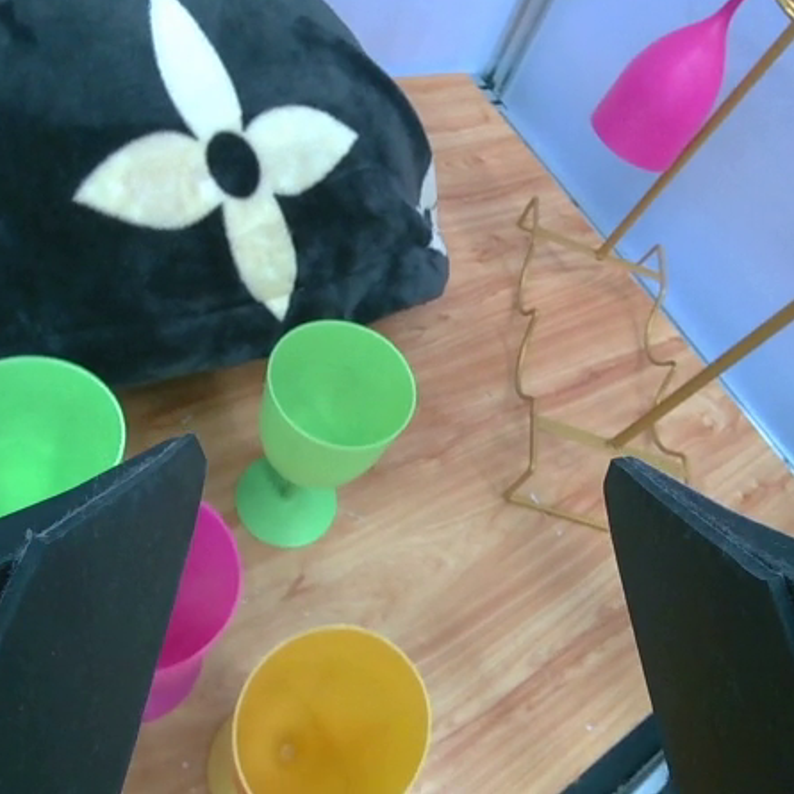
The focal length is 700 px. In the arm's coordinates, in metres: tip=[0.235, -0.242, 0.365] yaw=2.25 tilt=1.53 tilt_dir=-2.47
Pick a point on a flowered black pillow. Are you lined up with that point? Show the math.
Flowered black pillow: pixel (127, 159)
Where the gripper would land if lowered straight down: (255, 685)
Gap right in the image: about -0.114 m
Gap up in the image: about 0.228 m
Image right, in the arm's axes = (cos(yaw), sin(yaw)) = (cos(2.25), sin(2.25)) = (-0.628, 0.778)
Image up, in the arm's axes = (-sin(yaw), cos(yaw)) = (-0.778, -0.628)
Move = gap right * image right + gap up * image up = -0.114 * (-0.628, 0.778) + 0.228 * (-0.778, -0.628) = (-0.106, -0.232) m
Target = tip + move = (0.235, -0.242) + (-0.106, -0.232) = (0.129, -0.474) m
Length of the move = sqrt((-0.106)^2 + (-0.232)^2) = 0.255 m
Lined up (within 0.02 m)? 0.255 >= 0.02, so no
